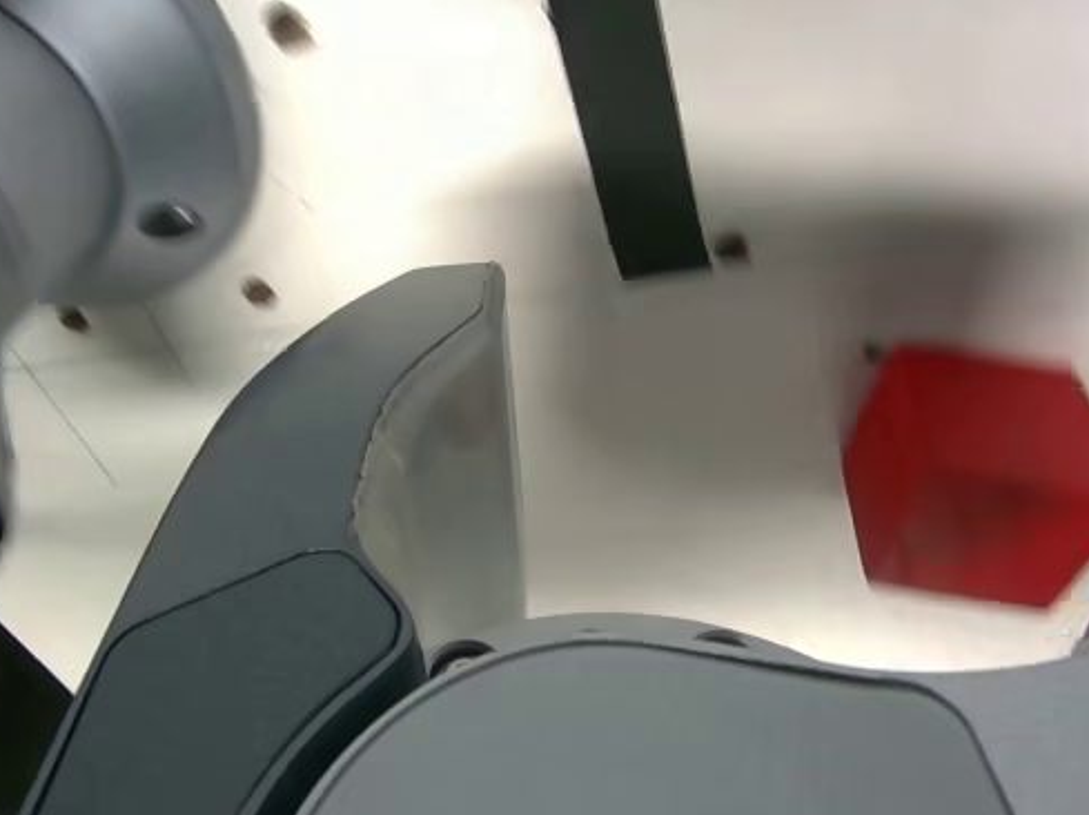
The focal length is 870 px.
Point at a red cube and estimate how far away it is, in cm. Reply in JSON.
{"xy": [983, 477], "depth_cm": 16.9}
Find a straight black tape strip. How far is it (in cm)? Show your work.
Pixel: (604, 43)
Edges: (562, 53), (662, 32)
Span in pixels = √((662 − 562)² + (53 − 32)²) = 102 px
Actual span ≈ 1.9 cm
Depth = focal length × actual span / span in pixels = 870 × 1.9 / 102 = 16.2 cm
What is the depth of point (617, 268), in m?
0.20
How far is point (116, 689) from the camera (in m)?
0.07
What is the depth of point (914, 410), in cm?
18.2
